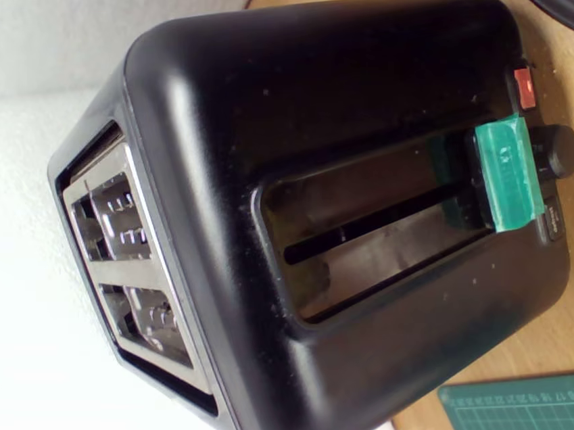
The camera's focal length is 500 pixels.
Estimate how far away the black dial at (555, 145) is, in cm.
31.8
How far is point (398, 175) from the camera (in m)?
0.271
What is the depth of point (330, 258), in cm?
24.3
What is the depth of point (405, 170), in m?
0.275
